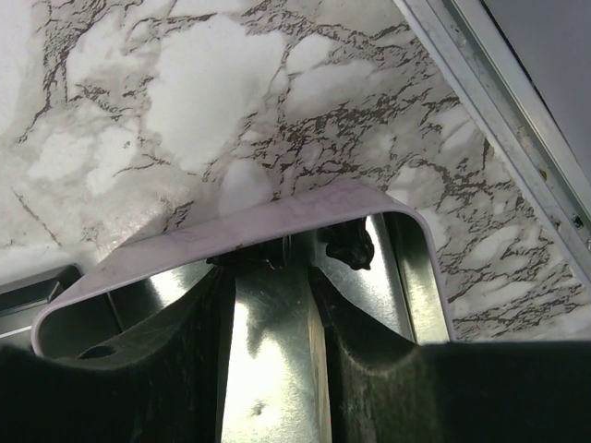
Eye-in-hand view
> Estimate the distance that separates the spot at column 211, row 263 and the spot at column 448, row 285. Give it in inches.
3.8
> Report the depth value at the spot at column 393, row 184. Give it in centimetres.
15.5
